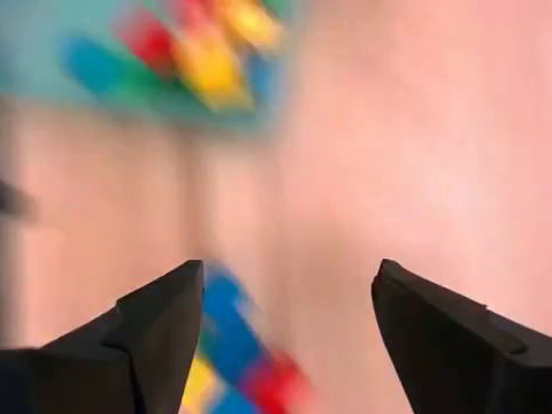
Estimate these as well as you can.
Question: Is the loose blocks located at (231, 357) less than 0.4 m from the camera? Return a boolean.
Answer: True

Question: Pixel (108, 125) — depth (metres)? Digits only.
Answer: 0.298

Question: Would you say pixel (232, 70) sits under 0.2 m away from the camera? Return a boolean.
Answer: False

